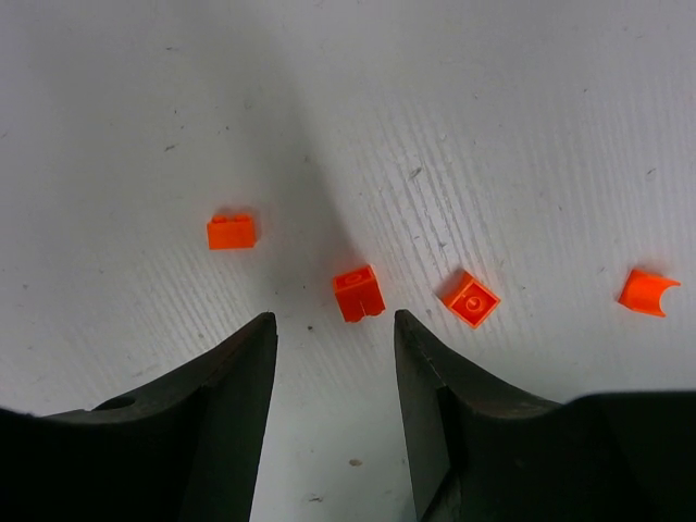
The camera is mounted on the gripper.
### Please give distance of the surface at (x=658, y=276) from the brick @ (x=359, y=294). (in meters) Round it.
0.13 m

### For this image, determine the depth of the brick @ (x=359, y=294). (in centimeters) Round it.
16 cm

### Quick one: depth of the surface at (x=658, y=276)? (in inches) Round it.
7 in

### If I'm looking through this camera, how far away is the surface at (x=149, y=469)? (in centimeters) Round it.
6 cm

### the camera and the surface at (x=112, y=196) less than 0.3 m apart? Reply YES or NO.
YES

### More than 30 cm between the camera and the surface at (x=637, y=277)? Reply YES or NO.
NO

